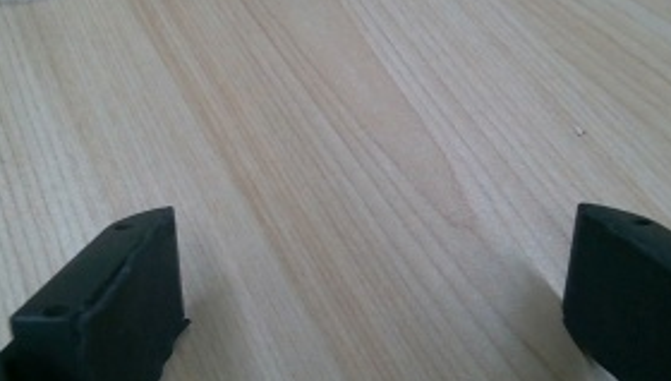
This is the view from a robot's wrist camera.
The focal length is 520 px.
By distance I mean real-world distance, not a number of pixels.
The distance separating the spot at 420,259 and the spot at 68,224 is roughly 2.9 inches.
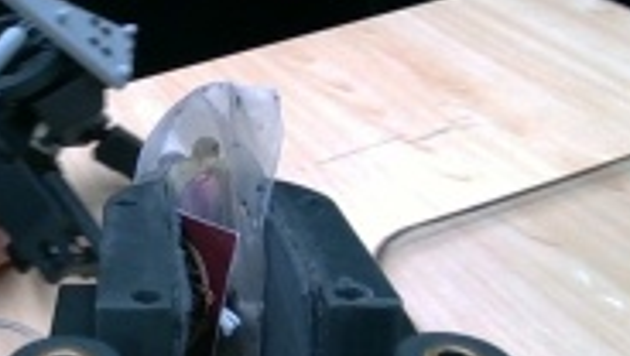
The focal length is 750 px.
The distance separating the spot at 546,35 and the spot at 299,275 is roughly 21.6 inches.
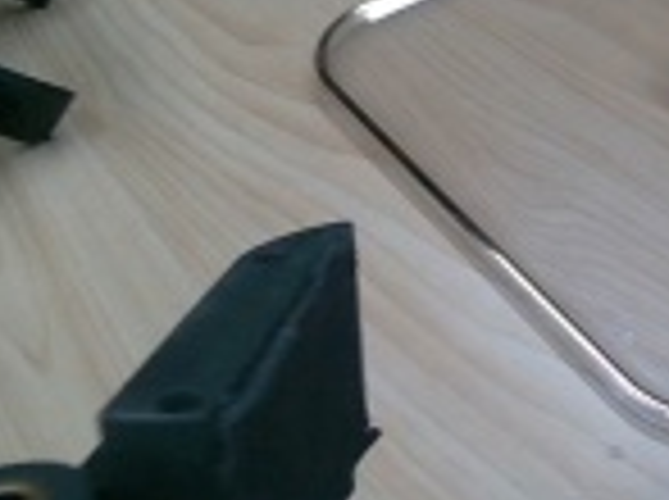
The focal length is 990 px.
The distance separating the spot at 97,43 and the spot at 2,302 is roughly 5.5 inches.
